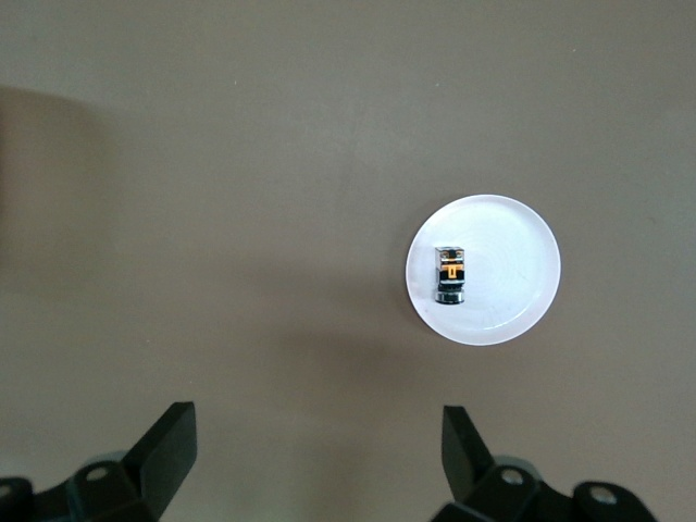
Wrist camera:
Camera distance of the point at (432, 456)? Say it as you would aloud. Fifty-seven centimetres
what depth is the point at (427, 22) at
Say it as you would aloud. Forty-nine centimetres
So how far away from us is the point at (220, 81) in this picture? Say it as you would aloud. Fifty-one centimetres
